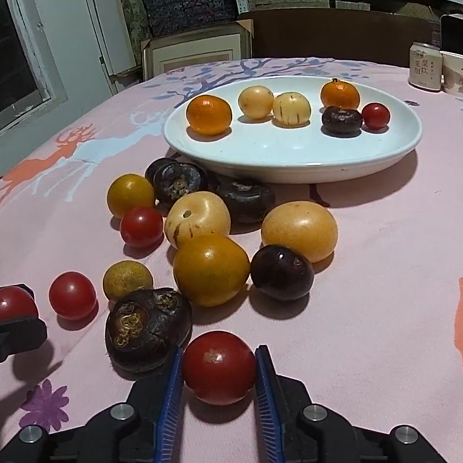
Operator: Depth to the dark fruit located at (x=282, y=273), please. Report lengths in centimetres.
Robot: 14.2 cm.
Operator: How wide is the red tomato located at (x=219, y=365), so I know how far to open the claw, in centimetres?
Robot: 2.9 cm.
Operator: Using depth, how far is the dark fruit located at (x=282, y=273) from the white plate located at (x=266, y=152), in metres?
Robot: 0.166 m.
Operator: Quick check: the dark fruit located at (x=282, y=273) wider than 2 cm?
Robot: Yep.
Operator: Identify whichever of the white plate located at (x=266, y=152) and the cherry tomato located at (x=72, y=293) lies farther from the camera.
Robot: The white plate.
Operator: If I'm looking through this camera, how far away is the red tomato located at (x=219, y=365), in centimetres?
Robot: 10.7 cm.
